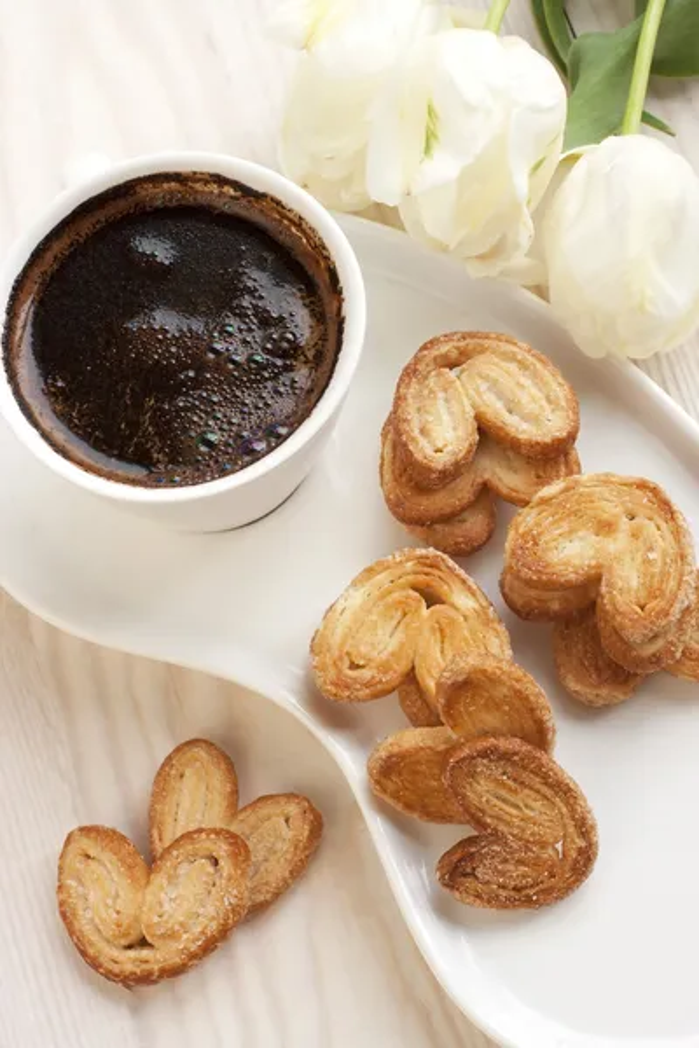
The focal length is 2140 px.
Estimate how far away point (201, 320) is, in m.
0.686
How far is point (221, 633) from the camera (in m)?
0.713
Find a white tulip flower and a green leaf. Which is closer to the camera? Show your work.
White tulip flower: pixel (469, 145), depth ≈ 68.7 cm
Green leaf: pixel (602, 86), depth ≈ 76.7 cm
Comparison: 68.7 < 76.7
Closer: white tulip flower
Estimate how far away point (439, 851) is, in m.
0.690
